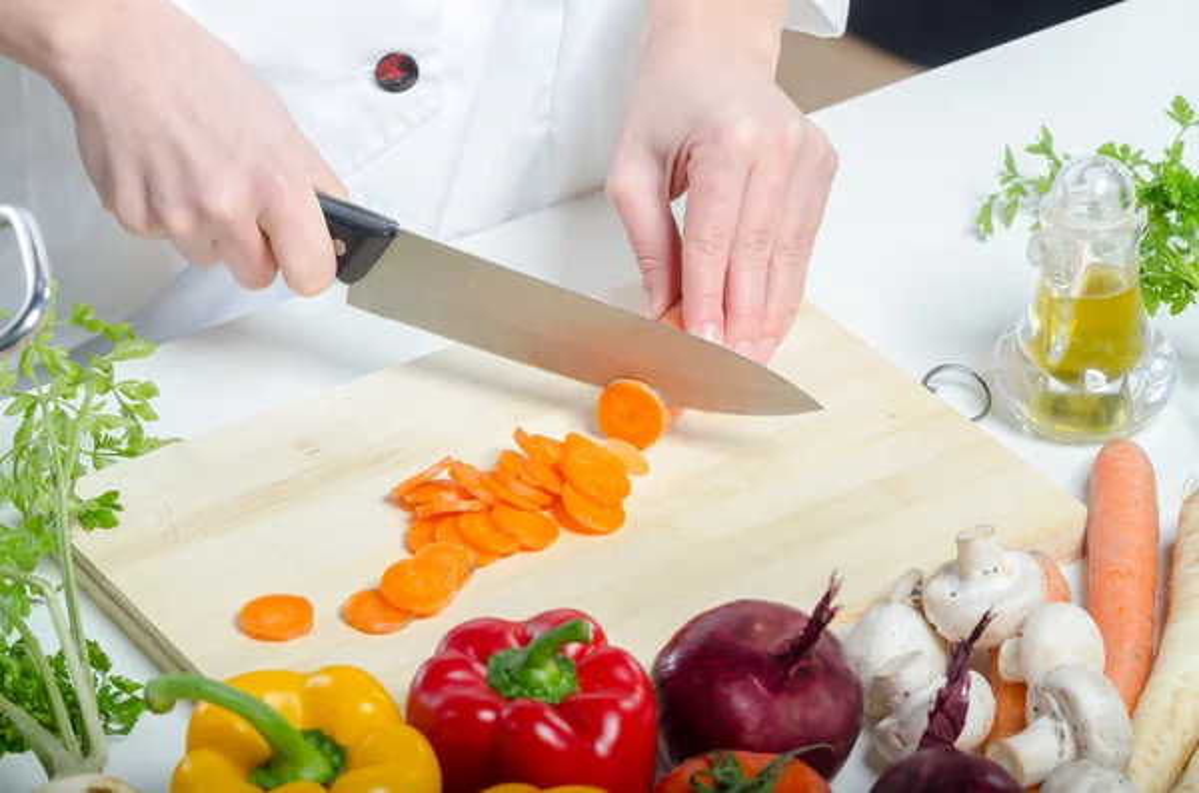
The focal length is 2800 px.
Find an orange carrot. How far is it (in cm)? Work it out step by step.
Position in the image: (1124, 562)
Opposite edges: (1120, 438), (1130, 712)
Apparent size = √((1130 − 1120)² + (712 − 438)²) = 274 px
True size ≈ 11.3 cm
Distance = focal length × true size / apparent size = 2800 × 11.3 / 274 = 115.5 cm
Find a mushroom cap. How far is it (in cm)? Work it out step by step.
Position in the image: (982, 596)
Opposite edges: (926, 612), (1044, 584)
Apparent size = √((1044 − 926)² + (612 − 584)²) = 121 px
True size ≈ 4.7 cm
Distance = focal length × true size / apparent size = 2800 × 4.7 / 121 = 108.8 cm
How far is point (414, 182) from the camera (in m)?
1.407
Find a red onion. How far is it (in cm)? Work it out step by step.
Position in the image: (760, 684)
Opposite edges: (654, 680), (860, 690)
Apparent size = √((860 − 654)² + (690 − 680)²) = 206 px
True size ≈ 7.6 cm
Distance = focal length × true size / apparent size = 2800 × 7.6 / 206 = 103.3 cm
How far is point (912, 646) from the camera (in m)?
1.074
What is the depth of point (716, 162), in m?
1.267
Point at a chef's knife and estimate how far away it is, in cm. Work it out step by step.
Position in the image: (542, 322)
Opposite edges: (334, 242), (810, 410)
Apparent size = √((810 − 334)² + (410 − 242)²) = 505 px
True size ≈ 22.2 cm
Distance = focal length × true size / apparent size = 2800 × 22.2 / 505 = 123.1 cm
